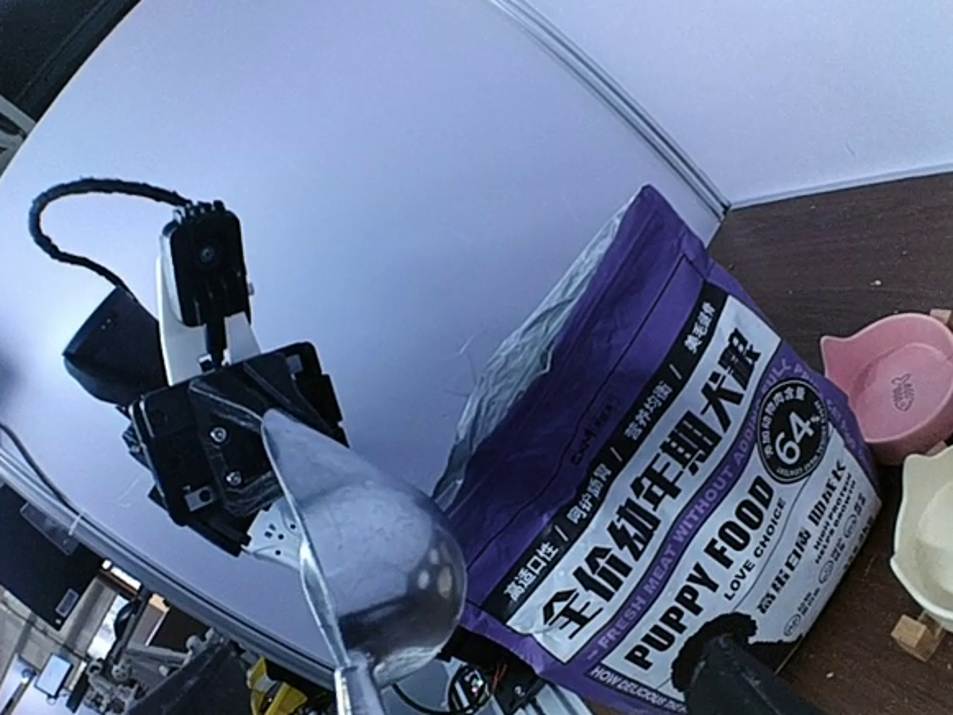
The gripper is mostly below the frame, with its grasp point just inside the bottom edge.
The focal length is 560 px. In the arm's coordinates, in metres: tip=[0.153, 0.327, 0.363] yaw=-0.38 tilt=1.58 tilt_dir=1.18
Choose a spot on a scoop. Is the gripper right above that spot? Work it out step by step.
Scoop: at (383, 566)
Spot straight below the gripper: below the picture
Gap right in the picture ≈ -0.007 m
Gap up in the picture ≈ 0.026 m
Picture right, in the arm's axes = (cos(yaw), sin(yaw)) = (cos(-0.38), sin(-0.38)) = (0.929, -0.371)
Picture up, in the arm's axes = (-sin(yaw), cos(yaw)) = (0.371, 0.929)
Move = gap right · picture right + gap up · picture up = -0.007 · (0.929, -0.371) + 0.026 · (0.371, 0.929) = (0.003, 0.027) m
New position = tip + move = (0.153, 0.327) + (0.003, 0.027) = (0.156, 0.354) m
Length of the move = √(0.003² + 0.027²) = 0.027 m
Lined up (within 0.02 m)? 0.027 ≥ 0.02, so no
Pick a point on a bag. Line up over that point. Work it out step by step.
Bag: at (656, 476)
Spot straight below the gripper: below the picture
Gap right in the picture ≈ 0.014 m
Gap up in the picture ≈ 0.177 m
Picture right, in the arm's axes = (cos(yaw), sin(yaw)) = (cos(-0.38), sin(-0.38)) = (0.929, -0.371)
Picture up, in the arm's axes = (-sin(yaw), cos(yaw)) = (0.371, 0.929)
Move = gap right · picture right + gap up · picture up = 0.014 · (0.929, -0.371) + 0.177 · (0.371, 0.929) = (0.079, 0.159) m
New position = tip + move = (0.153, 0.327) + (0.079, 0.159) = (0.232, 0.486) m
Length of the move = √(0.079² + 0.159²) = 0.178 m
Lined up before the move (within 0.02 m)? 0.178 ≥ 0.02, so no
